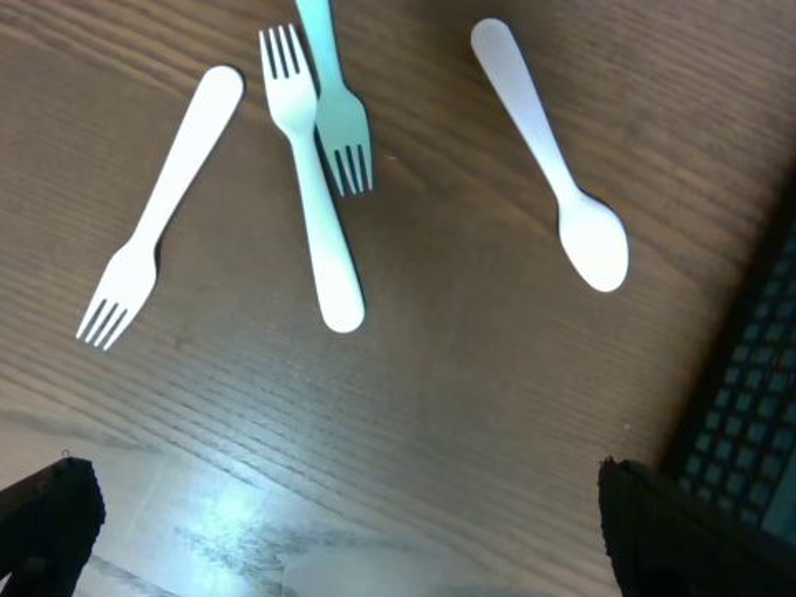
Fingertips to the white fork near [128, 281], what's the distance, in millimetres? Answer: about 224 mm
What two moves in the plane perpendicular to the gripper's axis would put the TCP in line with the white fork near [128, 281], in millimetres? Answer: left 114 mm / down 44 mm
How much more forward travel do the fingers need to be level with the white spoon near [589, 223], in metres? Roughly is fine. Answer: about 0.20 m
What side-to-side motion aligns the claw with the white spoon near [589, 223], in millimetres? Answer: right 131 mm
